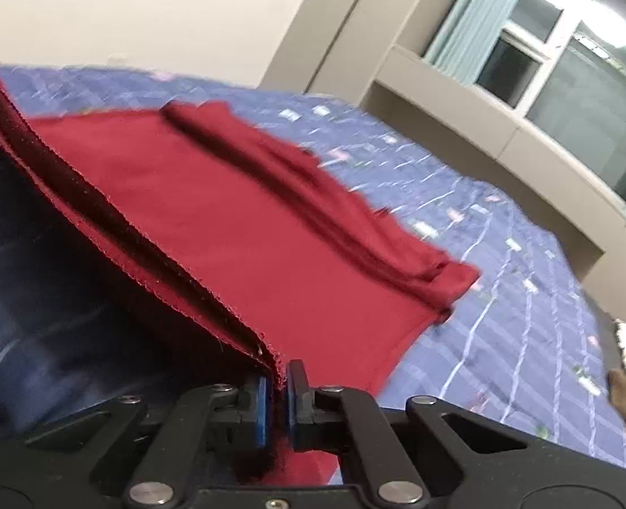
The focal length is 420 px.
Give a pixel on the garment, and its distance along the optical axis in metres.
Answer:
[272, 229], 0.379 metres

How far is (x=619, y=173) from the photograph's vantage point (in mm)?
2093

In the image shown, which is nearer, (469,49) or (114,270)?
(114,270)

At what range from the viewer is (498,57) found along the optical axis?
85.44 inches

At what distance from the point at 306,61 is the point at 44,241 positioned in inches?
80.70

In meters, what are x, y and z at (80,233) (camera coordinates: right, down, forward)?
(-0.087, -0.009, 0.144)

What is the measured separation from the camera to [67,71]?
49.9cm

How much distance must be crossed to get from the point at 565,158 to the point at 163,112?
176.9 centimetres

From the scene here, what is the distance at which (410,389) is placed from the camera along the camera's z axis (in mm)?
292

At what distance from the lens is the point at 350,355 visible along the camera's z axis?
264 millimetres

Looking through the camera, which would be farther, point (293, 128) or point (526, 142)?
point (526, 142)

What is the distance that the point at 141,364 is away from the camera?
189 mm

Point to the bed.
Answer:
(511, 309)

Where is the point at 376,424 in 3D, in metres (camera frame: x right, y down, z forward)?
(0.013, 0.034, 0.081)

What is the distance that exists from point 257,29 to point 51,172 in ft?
6.51

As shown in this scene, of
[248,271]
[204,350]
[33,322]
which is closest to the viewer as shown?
[204,350]

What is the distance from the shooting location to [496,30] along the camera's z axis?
1.95 metres

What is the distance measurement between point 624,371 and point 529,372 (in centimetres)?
67.7

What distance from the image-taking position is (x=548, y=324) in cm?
60.2
